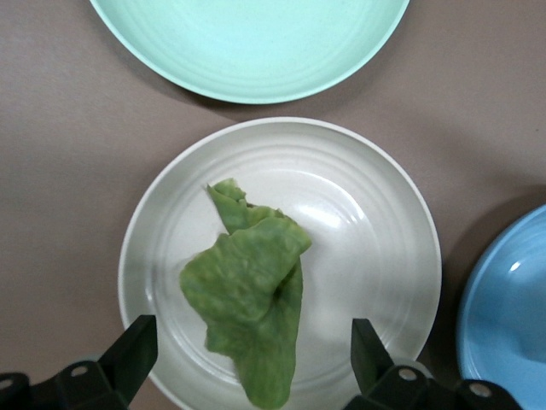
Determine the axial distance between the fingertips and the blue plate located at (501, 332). 0.075 m.
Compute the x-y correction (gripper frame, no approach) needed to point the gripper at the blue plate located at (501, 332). 0.177 m right, 0.036 m down.
